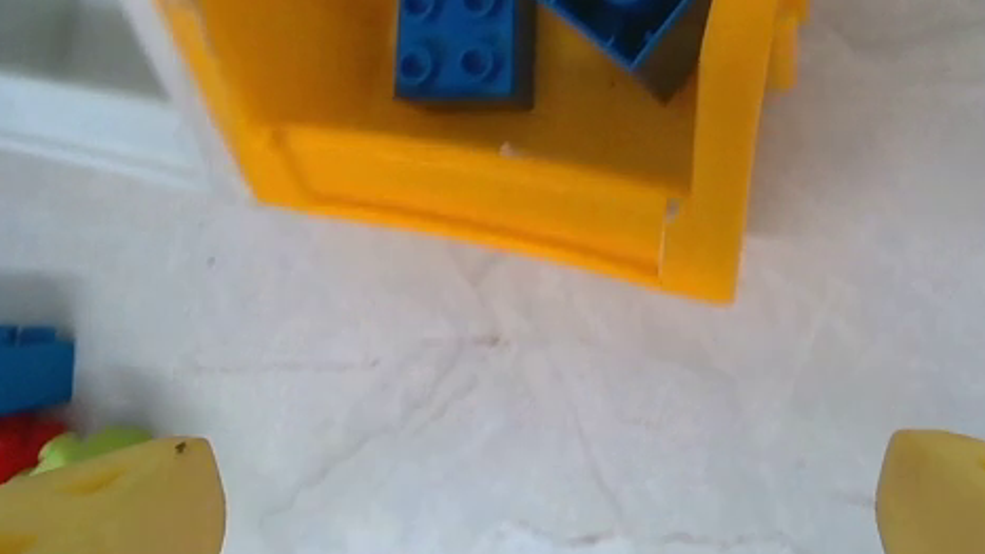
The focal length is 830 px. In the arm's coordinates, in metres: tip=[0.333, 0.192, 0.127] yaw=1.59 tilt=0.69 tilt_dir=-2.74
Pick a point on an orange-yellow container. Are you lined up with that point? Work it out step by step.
Orange-yellow container: pixel (503, 196)
Going straight down, the gripper lands at: (687, 388)
Offset right in the picture ≈ -0.032 m
Offset up in the picture ≈ 0.043 m
Picture right, in the arm's axes = (cos(yaw), sin(yaw)) = (cos(1.59), sin(1.59)) = (-0.019, 1.000)
Picture up, in the arm's axes = (-sin(yaw), cos(yaw)) = (-1.000, -0.019)
Move = offset right × picture right + offset up × picture up = -0.032 × (-0.019, 1.000) + 0.043 × (-1.000, -0.019) = (-0.042, -0.033) m
Goal = tip + move = (0.333, 0.192) + (-0.042, -0.033) = (0.291, 0.159) m
Length of the move = √((-0.042)² + (-0.033)²) = 0.053 m
Lined up (within 0.02 m)? 0.053 ≥ 0.02, so no
